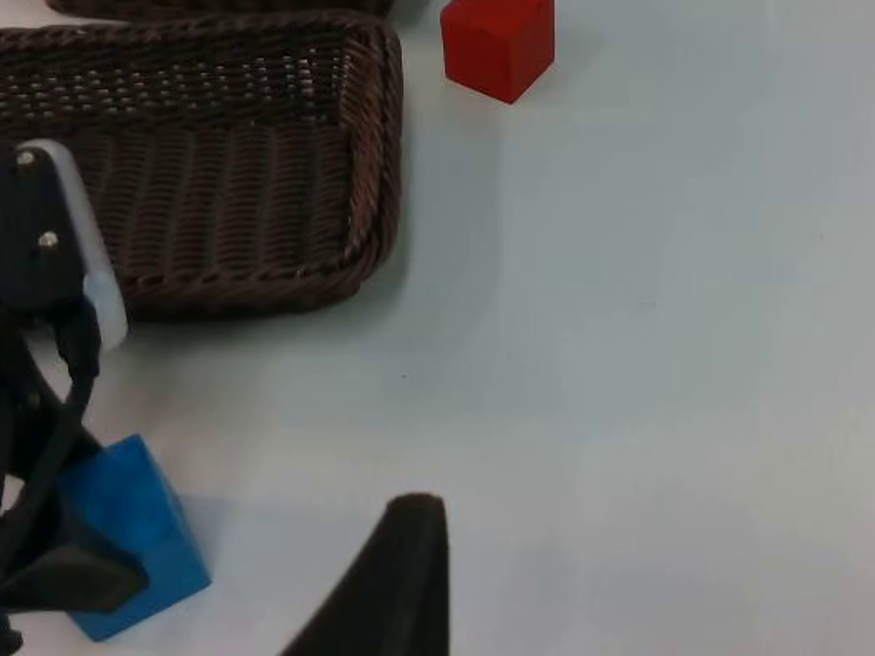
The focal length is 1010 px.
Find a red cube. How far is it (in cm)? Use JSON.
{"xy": [497, 34], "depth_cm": 55.9}
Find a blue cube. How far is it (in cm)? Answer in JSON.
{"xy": [120, 532], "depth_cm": 37.6}
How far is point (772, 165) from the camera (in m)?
0.549
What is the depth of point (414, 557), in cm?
9.5
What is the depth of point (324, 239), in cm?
51.1
